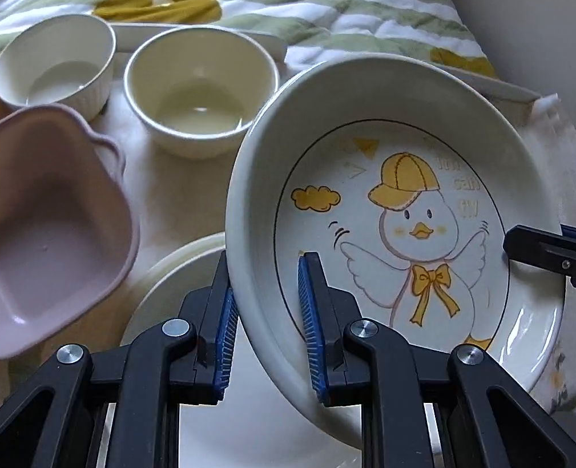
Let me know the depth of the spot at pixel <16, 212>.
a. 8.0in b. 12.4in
a
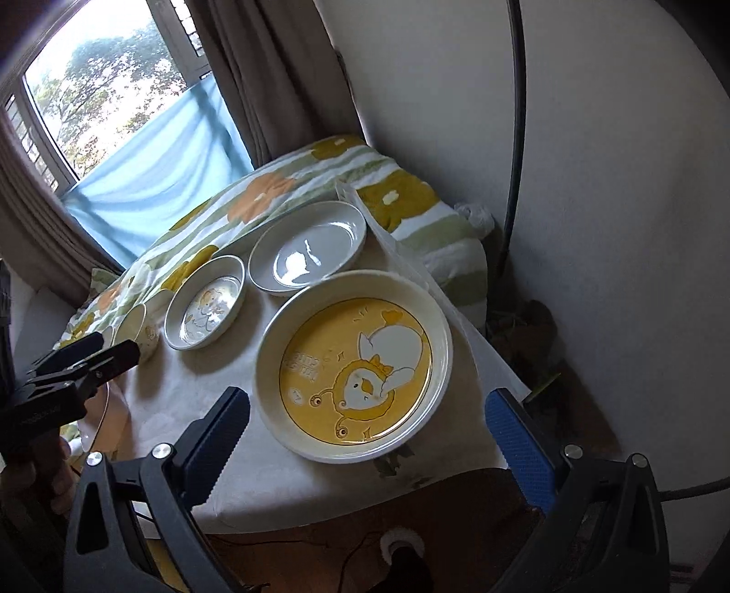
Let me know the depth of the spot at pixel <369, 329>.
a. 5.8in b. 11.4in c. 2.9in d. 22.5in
b
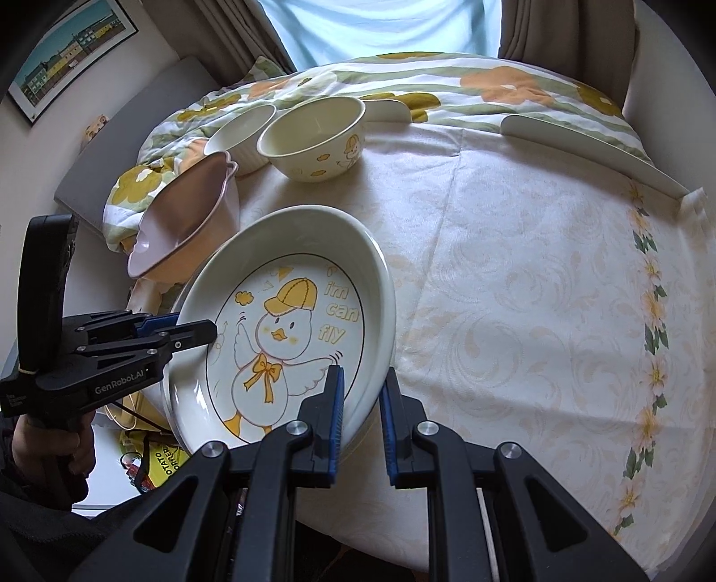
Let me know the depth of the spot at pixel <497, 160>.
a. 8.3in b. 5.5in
a
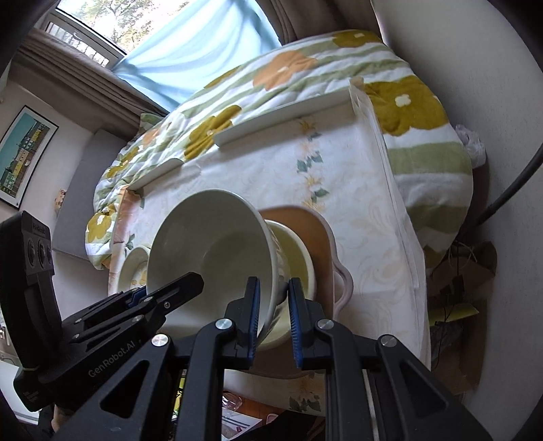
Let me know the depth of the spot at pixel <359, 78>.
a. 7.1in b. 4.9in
a
